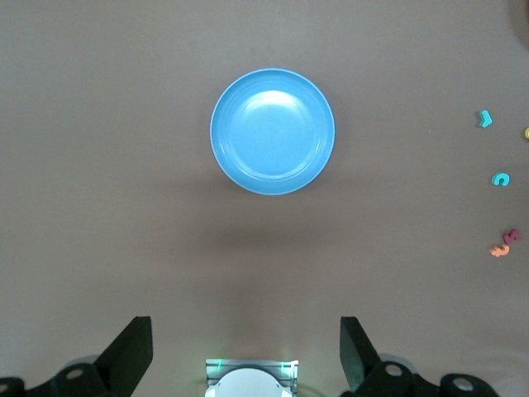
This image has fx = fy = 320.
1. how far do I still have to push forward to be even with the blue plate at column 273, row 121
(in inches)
14.5 inches.
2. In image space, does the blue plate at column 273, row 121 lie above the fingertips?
Yes.
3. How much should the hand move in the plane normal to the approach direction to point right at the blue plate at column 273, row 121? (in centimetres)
1.9 centimetres right and 16.0 centimetres up.
